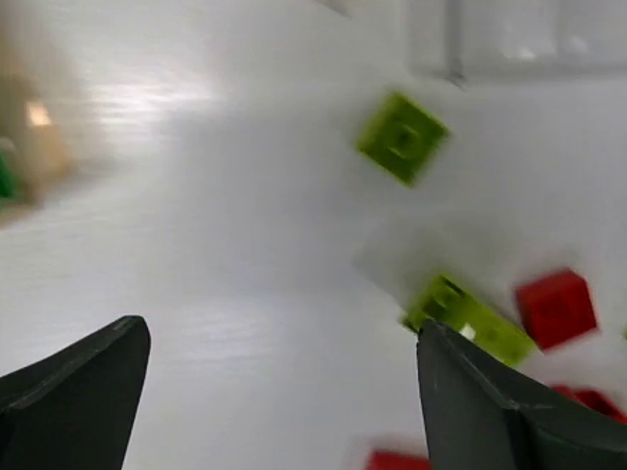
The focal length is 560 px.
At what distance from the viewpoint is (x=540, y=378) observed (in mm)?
321

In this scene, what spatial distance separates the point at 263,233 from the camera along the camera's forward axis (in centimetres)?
27.8

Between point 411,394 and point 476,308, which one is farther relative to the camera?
point 411,394

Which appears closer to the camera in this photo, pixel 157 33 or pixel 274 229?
pixel 157 33

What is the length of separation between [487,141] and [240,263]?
0.449 ft

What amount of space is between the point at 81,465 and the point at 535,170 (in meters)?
0.25

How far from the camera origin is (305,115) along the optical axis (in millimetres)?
265

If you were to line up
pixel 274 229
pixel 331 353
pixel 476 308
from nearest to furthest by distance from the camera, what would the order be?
pixel 476 308, pixel 274 229, pixel 331 353

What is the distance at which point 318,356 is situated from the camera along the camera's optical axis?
30.0 centimetres

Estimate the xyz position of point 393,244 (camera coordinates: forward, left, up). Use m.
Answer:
(0.288, -0.041, -0.005)

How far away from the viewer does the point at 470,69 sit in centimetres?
26.9

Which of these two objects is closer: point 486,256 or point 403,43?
point 403,43

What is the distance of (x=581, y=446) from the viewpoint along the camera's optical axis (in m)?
0.06

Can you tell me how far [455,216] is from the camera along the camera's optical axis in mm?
288

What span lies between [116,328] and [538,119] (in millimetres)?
231

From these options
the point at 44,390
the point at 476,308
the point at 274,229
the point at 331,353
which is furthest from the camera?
the point at 331,353

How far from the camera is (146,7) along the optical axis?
0.24 meters

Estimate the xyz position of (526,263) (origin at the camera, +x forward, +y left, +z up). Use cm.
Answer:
(30.0, -11.4, -1.5)

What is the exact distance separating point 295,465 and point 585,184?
0.729 feet

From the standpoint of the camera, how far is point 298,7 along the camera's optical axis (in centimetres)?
25.3

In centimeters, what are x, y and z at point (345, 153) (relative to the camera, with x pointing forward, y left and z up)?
(27.3, -1.5, 3.9)

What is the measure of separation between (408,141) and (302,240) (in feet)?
0.23

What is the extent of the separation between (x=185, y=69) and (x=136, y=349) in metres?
0.15
